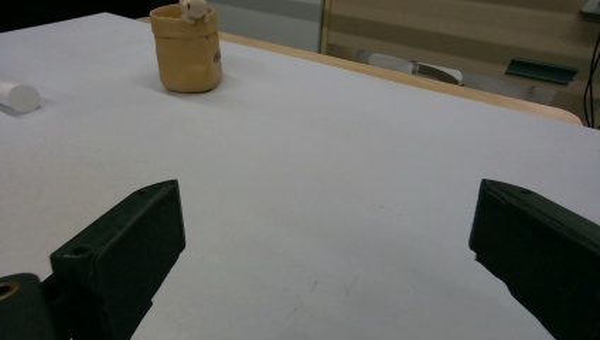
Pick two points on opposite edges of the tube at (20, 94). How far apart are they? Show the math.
Actual span: about 2.9 cm
Edge pixels: (17, 113), (22, 83)
Span in pixels = sqrt((22 - 17)^2 + (113 - 83)^2) = 30 px
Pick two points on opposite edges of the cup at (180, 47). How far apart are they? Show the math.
Actual span: about 6.5 cm
Edge pixels: (157, 52), (218, 41)
Span in pixels = sqrt((218 - 157)^2 + (52 - 41)^2) = 62 px
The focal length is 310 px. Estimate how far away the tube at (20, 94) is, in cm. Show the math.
Depth = focal length * actual span / span in pixels = 310 * 2.9 / 30 = 30.0 cm
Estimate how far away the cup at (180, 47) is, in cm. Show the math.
Depth = focal length * actual span / span in pixels = 310 * 6.5 / 62 = 32.5 cm
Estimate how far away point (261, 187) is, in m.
0.232
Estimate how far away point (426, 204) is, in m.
0.227
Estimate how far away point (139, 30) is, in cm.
52.7
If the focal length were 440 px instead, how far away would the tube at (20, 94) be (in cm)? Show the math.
Depth = focal length * actual span / span in pixels = 440 * 2.9 / 30 = 42.5 cm
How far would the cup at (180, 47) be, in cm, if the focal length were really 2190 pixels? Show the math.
Depth = focal length * actual span / span in pixels = 2190 * 6.5 / 62 = 229.6 cm
